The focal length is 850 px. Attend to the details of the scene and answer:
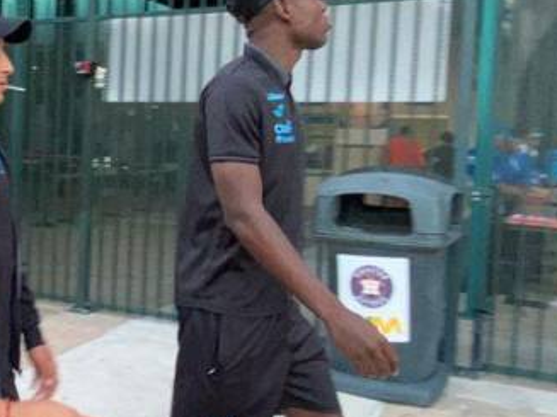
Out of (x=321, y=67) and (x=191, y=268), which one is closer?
(x=191, y=268)

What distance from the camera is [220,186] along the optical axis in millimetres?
2542

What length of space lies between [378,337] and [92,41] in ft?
16.9

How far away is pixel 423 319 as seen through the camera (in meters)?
5.27

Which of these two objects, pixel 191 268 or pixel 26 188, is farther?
pixel 26 188

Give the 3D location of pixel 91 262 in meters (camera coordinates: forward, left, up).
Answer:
(7.06, 1.58, -0.47)

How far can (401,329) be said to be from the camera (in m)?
5.20

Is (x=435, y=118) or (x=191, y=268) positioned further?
(x=435, y=118)

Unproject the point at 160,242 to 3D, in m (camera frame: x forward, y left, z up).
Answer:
(6.73, 0.94, -0.27)

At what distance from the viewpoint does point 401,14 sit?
6.40 m

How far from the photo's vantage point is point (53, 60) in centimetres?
698

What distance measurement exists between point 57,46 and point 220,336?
4.98m

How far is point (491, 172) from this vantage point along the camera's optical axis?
19.9 feet

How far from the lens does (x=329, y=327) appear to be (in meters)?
2.36

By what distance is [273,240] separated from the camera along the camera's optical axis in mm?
2470

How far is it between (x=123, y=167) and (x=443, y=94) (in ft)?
8.07

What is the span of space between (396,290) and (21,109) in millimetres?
3703

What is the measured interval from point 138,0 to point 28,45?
419 cm

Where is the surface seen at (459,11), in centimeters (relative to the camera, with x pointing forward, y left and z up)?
(624, -117, 135)

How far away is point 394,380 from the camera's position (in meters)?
5.33

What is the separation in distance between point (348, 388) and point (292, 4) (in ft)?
10.5
